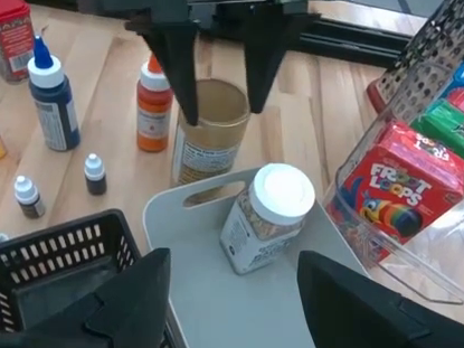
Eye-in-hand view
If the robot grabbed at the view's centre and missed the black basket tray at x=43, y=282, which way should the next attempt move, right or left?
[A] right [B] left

[B]

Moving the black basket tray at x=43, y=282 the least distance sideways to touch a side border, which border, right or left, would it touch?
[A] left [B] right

[A]

